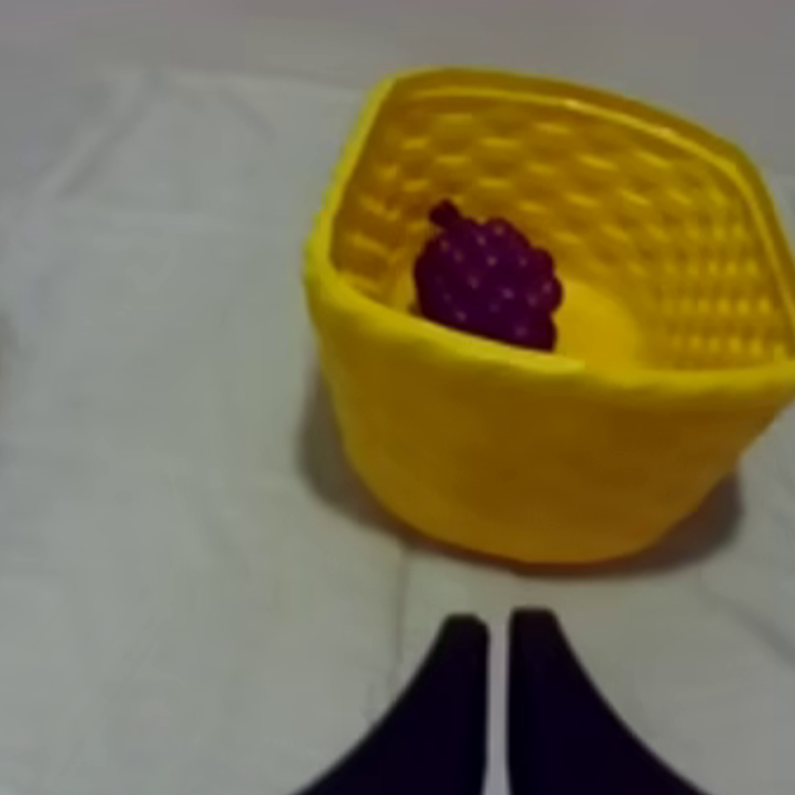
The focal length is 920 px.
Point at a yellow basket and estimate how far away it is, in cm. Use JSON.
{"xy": [534, 454], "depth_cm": 29.2}
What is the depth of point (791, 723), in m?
0.315
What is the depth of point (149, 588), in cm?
30.1
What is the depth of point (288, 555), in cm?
32.4
